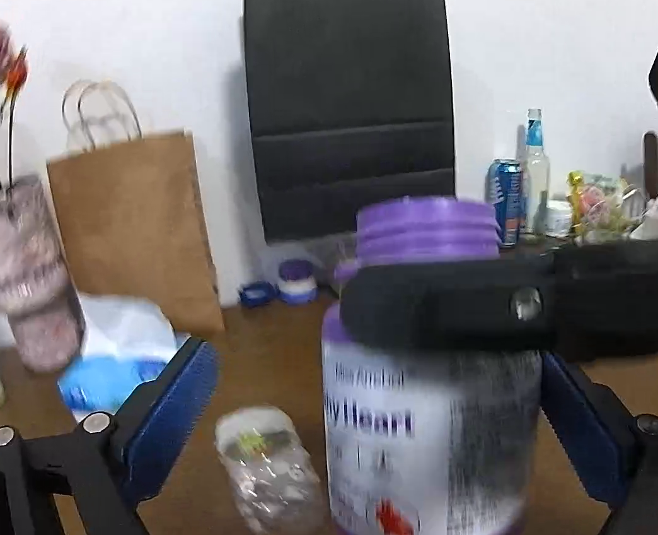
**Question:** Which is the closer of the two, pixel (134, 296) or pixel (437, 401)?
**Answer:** pixel (437, 401)

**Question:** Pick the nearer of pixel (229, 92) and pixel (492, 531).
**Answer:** pixel (492, 531)

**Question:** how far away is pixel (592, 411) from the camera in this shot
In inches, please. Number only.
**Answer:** 2.8

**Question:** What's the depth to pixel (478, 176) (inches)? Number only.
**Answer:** 26.0

